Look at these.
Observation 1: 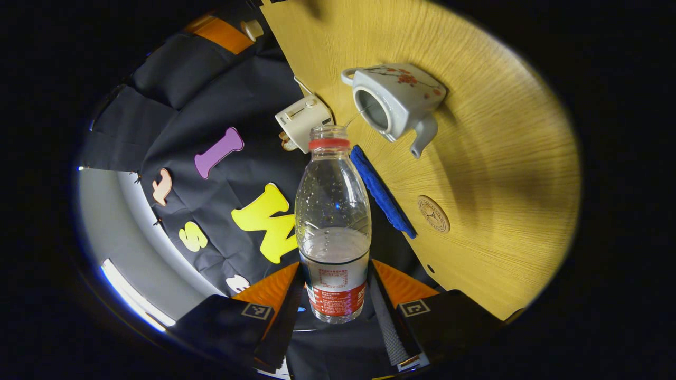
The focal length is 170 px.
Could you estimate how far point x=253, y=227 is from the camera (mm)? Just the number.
687
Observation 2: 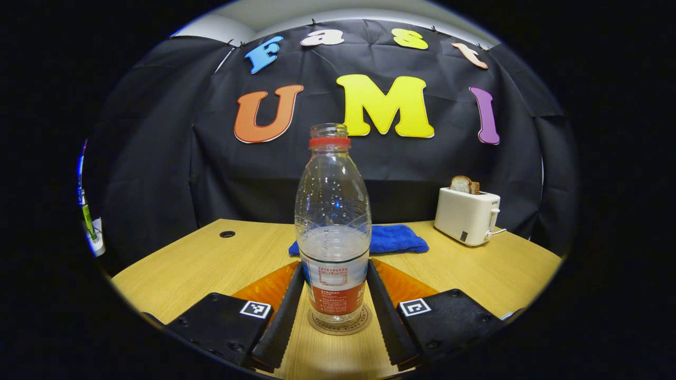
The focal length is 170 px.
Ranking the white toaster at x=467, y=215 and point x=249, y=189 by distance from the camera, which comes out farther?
point x=249, y=189
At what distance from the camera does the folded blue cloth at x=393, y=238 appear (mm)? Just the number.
378
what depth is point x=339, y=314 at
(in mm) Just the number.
115
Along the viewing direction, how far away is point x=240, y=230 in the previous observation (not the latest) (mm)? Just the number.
707
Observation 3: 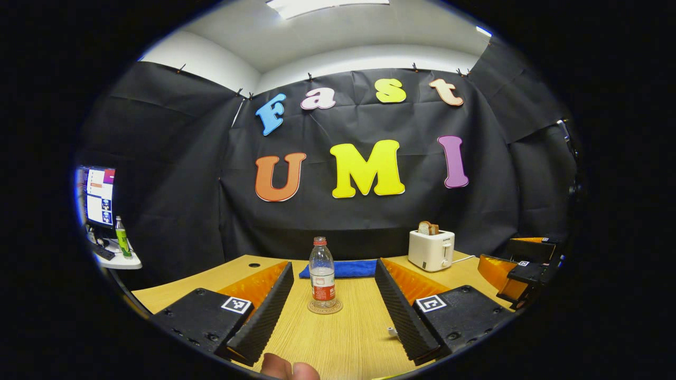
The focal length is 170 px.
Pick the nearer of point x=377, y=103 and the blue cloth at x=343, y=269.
blue cloth at x=343, y=269
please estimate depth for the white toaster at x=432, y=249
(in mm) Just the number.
457
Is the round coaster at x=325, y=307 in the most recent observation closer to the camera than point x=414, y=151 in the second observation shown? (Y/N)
Y
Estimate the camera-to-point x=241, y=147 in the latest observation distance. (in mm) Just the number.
893
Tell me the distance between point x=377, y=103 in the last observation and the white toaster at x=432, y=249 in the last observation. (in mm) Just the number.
866
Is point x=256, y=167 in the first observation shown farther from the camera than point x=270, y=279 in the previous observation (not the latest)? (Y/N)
Y
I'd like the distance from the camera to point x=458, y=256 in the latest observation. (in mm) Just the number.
538
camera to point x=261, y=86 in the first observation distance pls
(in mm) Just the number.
560
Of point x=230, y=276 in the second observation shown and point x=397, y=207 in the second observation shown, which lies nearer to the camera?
point x=230, y=276 in the second observation shown
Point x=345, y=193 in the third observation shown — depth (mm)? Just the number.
743
